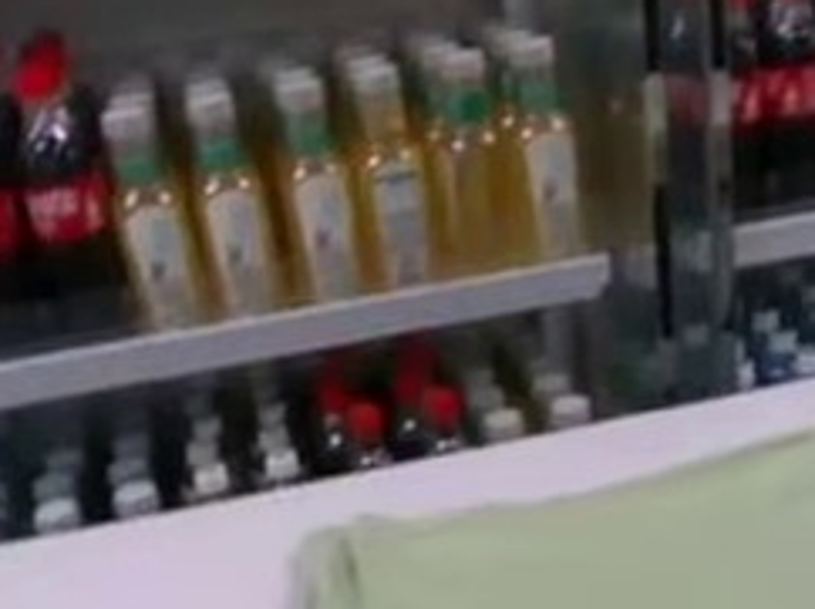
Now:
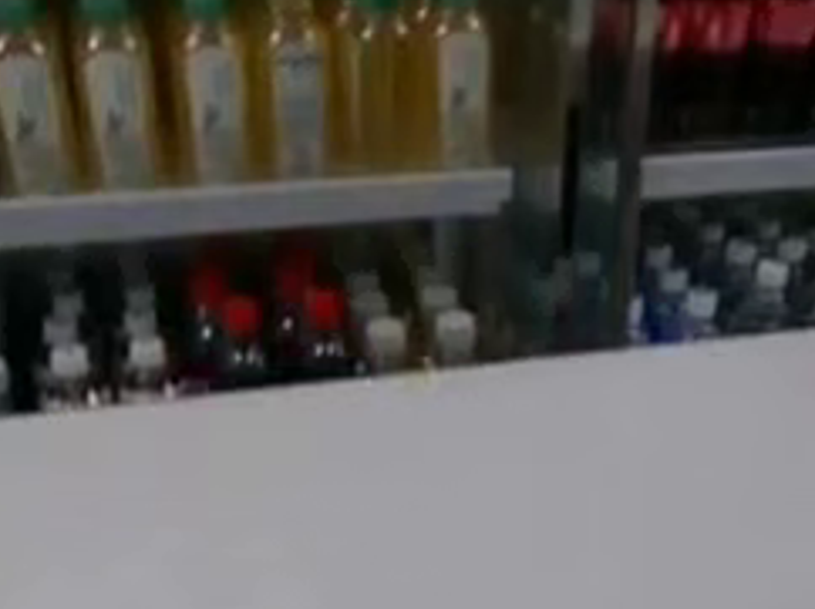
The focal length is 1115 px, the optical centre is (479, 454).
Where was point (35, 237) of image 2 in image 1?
[173, 367]
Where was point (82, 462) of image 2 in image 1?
[216, 546]
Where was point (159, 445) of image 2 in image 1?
[284, 525]
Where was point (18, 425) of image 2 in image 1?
[160, 520]
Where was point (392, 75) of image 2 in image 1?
[485, 180]
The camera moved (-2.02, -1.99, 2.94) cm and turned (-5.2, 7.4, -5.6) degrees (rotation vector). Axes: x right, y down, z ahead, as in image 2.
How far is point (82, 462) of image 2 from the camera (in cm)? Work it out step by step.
Match in image 1: (216, 546)
Lens distortion: small
Corrected for the turn = (216, 546) rotated by (5.2, -7.4, 5.6) degrees = (56, 412)
Parallax in y = 412 - 462 = -50 px
Pixels from centre = 412 - 454 = -42 px
Depth = (focal length * move down - pixels from centre * move ahead) / parallax = (1115 * (-1.99) - (-42) * 2.94) / (-50) = (-2218.85 - (-123.48)) / (-50) = -2095.37 / (-50) = 41.9 cm
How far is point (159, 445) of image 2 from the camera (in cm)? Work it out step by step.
Match in image 1: (284, 525)
Lens distortion: small
Corrected for the turn = (284, 525) rotated by (5.2, -7.4, 5.6) degrees = (130, 397)
Parallax in y = 397 - 445 = -48 px
Pixels from centre = 397 - 454 = -57 px
Depth = (focal length * move down - pixels from centre * move ahead) / parallax = (1115 * (-1.99) - (-57) * 2.94) / (-48) = (-2218.85 - (-167.58)) / (-48) = -2051.27 / (-48) = 42.7 cm
